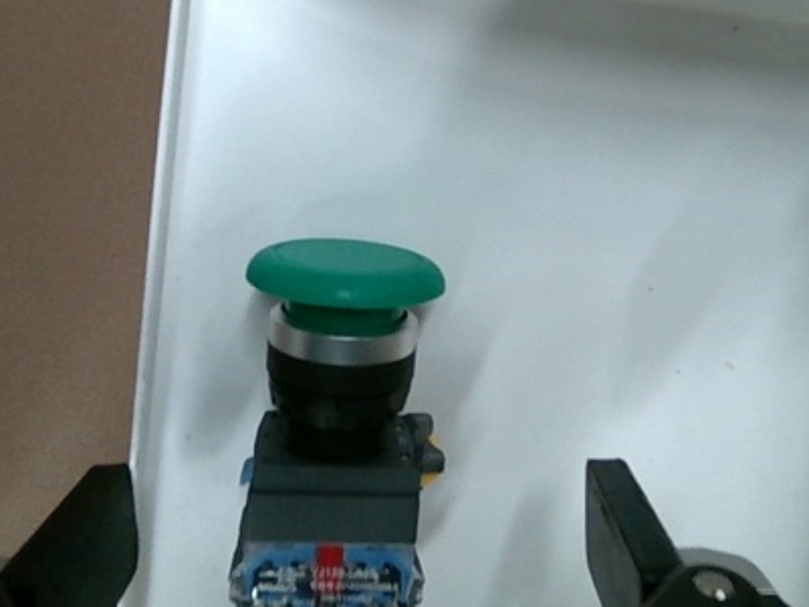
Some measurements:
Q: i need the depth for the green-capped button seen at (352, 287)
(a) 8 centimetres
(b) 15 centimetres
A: b
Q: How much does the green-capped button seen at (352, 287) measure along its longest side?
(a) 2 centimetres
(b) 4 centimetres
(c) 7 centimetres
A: b
